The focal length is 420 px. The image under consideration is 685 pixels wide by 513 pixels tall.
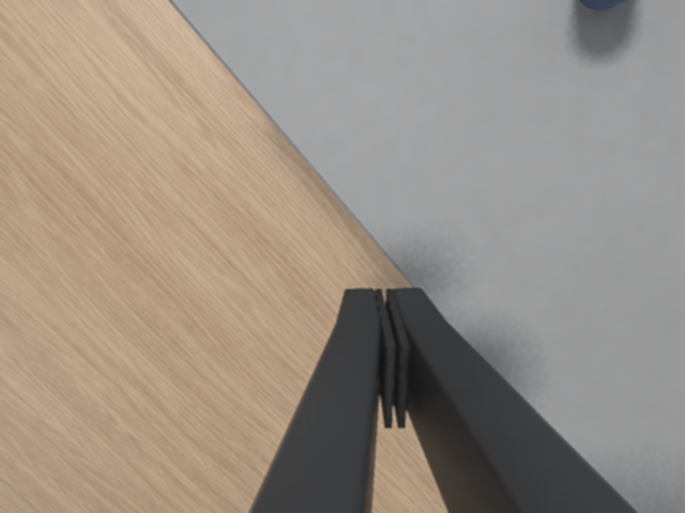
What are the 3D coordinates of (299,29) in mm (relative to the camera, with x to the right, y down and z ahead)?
(-21, -108, 199)

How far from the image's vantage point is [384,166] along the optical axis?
0.700 ft

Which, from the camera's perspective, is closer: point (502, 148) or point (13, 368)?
point (502, 148)

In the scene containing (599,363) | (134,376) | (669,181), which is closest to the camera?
(669,181)

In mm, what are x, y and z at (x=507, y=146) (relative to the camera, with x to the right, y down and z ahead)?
(81, -54, 204)

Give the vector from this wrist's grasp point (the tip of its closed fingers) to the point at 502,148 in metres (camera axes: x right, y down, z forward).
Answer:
(0.068, -0.070, 0.099)

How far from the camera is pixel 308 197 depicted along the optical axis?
103.4 cm

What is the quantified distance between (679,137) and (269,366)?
1.125 metres

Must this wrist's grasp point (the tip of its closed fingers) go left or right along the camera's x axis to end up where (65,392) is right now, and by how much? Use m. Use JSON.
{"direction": "left", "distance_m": 0.875}

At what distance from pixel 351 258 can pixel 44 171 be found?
0.835m

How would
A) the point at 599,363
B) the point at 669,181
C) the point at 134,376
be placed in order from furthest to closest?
1. the point at 134,376
2. the point at 599,363
3. the point at 669,181

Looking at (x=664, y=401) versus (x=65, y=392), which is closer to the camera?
(x=664, y=401)

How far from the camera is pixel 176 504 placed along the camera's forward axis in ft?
4.579

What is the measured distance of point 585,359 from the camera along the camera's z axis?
23.2 cm

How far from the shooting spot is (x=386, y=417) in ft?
0.267

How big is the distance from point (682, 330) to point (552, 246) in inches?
3.32

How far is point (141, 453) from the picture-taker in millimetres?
1346

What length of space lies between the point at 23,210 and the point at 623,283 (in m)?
1.374

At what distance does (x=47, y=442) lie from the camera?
54.27 inches

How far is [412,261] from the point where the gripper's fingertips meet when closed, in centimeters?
12.6

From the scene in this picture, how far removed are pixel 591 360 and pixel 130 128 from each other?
3.631 ft

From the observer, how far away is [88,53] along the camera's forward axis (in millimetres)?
992

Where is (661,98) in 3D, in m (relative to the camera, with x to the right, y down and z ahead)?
(0.146, -0.072, 0.190)

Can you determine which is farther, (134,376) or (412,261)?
(134,376)

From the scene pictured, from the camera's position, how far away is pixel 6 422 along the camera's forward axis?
1372 millimetres

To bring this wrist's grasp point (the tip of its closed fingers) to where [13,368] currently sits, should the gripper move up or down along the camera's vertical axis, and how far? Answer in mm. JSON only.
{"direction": "down", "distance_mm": 332}

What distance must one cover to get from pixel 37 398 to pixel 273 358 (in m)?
0.800
